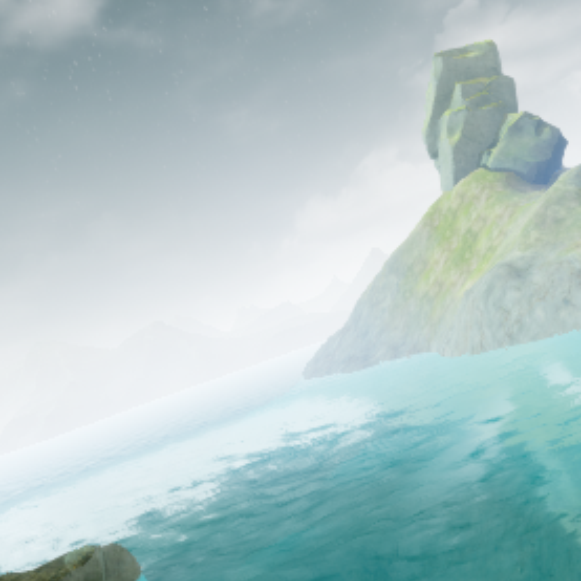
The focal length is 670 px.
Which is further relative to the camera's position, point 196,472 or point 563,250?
point 196,472

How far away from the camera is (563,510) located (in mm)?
24224

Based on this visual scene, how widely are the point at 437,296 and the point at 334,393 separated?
428 inches

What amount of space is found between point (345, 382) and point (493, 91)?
31764 mm

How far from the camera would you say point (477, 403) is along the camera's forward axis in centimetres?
3584

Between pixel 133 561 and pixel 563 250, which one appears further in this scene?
pixel 563 250

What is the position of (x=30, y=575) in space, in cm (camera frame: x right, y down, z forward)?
(-527, 556, 1444)

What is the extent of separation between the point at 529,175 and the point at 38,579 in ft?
171

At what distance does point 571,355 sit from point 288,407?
32964 millimetres

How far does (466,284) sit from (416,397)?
864 cm

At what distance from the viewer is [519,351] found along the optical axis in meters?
34.8

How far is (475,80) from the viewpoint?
64.6m

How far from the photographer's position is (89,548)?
48.7ft

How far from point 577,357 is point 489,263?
15.4 m

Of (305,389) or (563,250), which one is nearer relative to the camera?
(563,250)

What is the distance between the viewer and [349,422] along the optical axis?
165 ft

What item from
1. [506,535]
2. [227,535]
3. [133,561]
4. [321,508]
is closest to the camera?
[133,561]

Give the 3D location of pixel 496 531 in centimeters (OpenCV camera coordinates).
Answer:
(751, 855, 2712)

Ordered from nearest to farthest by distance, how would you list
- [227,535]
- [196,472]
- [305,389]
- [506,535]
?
[506,535] < [227,535] < [196,472] < [305,389]

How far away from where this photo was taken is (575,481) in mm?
24552

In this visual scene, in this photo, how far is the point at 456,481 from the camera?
3185 cm

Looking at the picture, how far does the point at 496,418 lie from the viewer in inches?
1322

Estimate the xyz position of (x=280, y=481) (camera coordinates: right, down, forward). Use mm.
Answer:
(-871, 12732, 49812)
